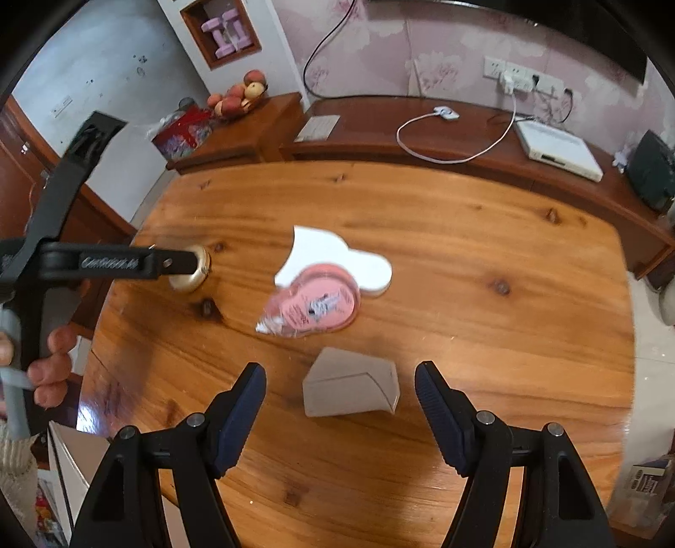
Which of point (297, 312) or point (498, 178) is the shorter distance from the camera?
Answer: point (297, 312)
point (482, 362) vs point (468, 451), which is further away
Answer: point (482, 362)
Checking: how far is point (203, 368) from my camera right now? I need it in cm. Number only.
Answer: 20.1
Point (543, 337): more than 7 centimeters from the lens or not? Reply YES or NO.
Answer: YES
I want to know how far point (215, 141) is from the camera. I need it in cm. Number only.
Answer: 74.0
